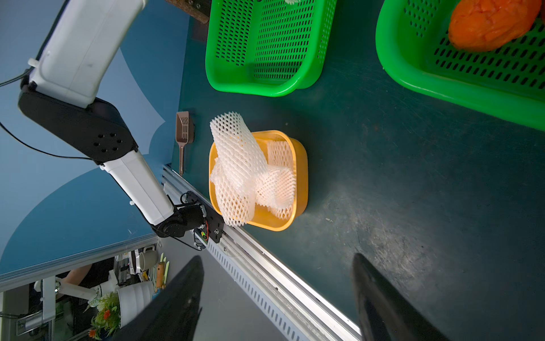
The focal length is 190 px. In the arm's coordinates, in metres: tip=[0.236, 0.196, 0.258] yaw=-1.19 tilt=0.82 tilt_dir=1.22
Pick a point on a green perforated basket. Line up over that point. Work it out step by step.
Green perforated basket: at (267, 37)
Spot straight below the gripper: (377, 202)
Offset right in the picture ~ -0.208 m
Offset up in the picture ~ 0.317 m
Picture right, in the arm's axes = (cos(yaw), sin(yaw)) = (cos(-1.19), sin(-1.19)) = (0.372, -0.928)
Picture up, in the arm's axes = (-sin(yaw), cos(yaw)) = (0.928, 0.372)
Move = offset right * picture right + offset up * picture up = -0.208 * (0.372, -0.928) + 0.317 * (0.928, 0.372) = (0.217, 0.311) m
Target = tip + move = (0.236, 0.196) + (0.217, 0.311) = (0.453, 0.507) m
Length of the move = sqrt(0.217**2 + 0.311**2) = 0.379 m
Lined up already (within 0.02 m)? 0.379 >= 0.02, so no
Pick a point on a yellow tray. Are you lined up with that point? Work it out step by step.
Yellow tray: at (265, 220)
Spot straight below the gripper: (377, 202)
Offset right in the picture ~ -0.179 m
Offset up in the picture ~ -0.045 m
Picture right, in the arm's axes = (cos(yaw), sin(yaw)) = (cos(-1.19), sin(-1.19)) = (0.372, -0.928)
Picture up, in the arm's axes = (-sin(yaw), cos(yaw)) = (0.928, 0.372)
Move = offset right * picture right + offset up * picture up = -0.179 * (0.372, -0.928) + (-0.045) * (0.928, 0.372) = (-0.108, 0.149) m
Target = tip + move = (0.236, 0.196) + (-0.108, 0.149) = (0.128, 0.345) m
Length of the move = sqrt((-0.108)**2 + 0.149**2) = 0.184 m
Lined up (within 0.02 m)? 0.184 >= 0.02, so no
